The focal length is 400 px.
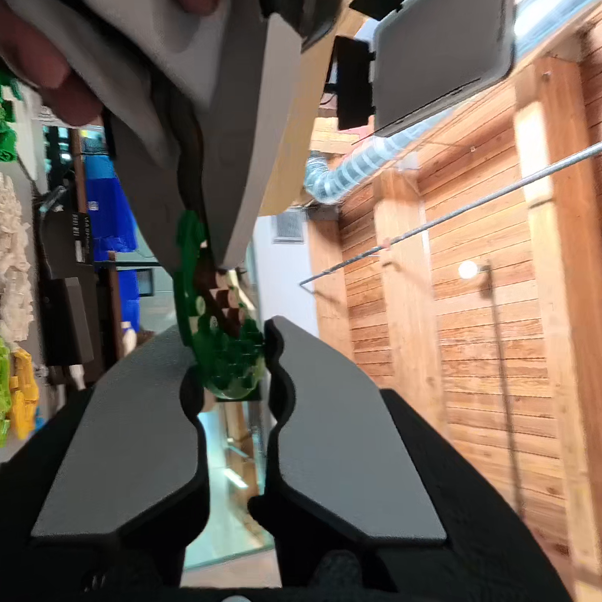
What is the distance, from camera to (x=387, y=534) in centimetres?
6.3

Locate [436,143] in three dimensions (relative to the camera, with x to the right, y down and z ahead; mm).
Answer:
(997, -1189, 3468)

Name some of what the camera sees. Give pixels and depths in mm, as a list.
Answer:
- plate [229, 367]: 108 mm

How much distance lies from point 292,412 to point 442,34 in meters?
0.834

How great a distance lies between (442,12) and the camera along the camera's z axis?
2.469ft

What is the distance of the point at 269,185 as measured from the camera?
60.3 cm

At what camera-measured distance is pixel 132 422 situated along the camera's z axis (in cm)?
7.8

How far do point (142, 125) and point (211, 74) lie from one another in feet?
0.086

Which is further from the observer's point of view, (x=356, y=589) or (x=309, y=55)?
(x=309, y=55)

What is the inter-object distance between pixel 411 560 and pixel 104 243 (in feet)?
6.584

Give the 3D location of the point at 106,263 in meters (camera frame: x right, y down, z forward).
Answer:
(-0.811, -0.151, 1.556)

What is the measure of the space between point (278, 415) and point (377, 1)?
917mm

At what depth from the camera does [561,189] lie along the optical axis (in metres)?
2.437

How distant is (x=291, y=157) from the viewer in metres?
0.607

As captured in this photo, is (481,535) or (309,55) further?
(309,55)

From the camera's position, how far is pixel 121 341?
1572 mm

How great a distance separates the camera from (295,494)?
0.067m
